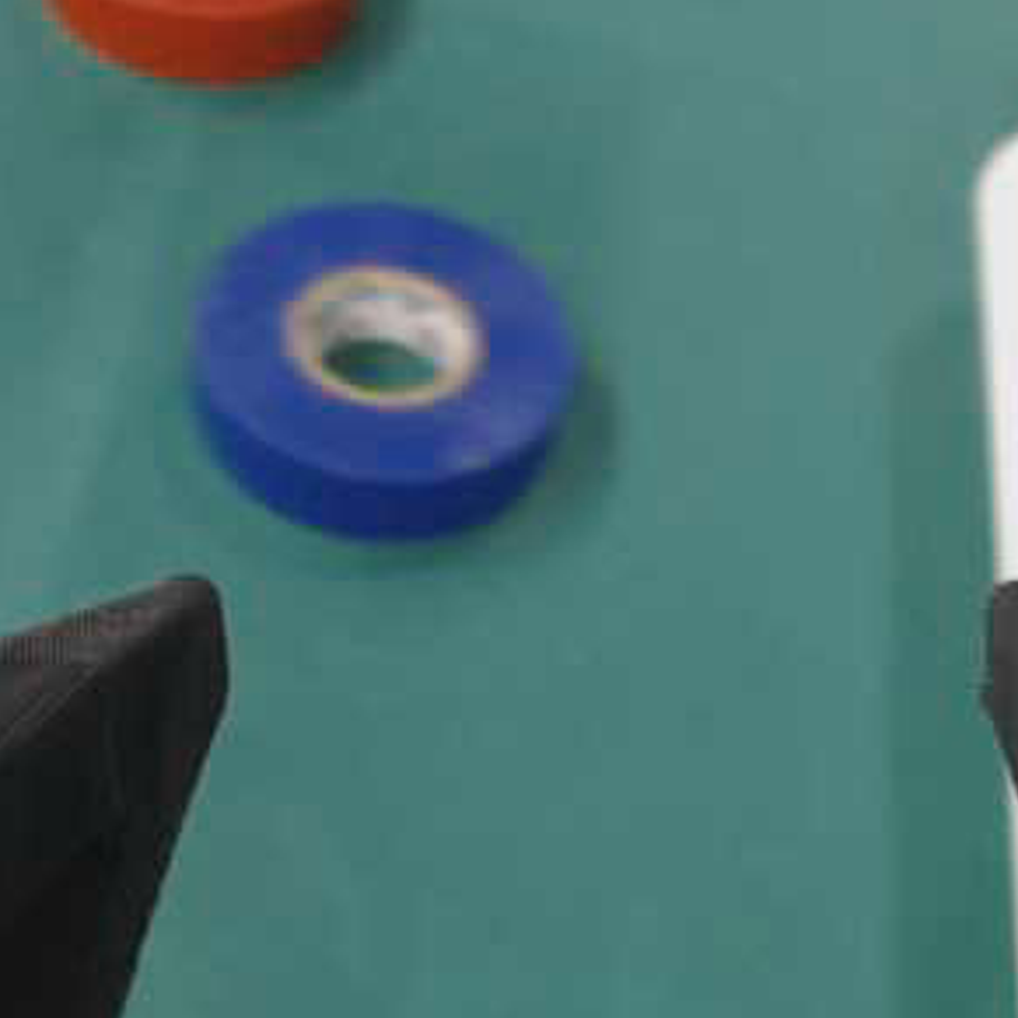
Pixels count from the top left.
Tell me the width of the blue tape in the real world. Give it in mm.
72
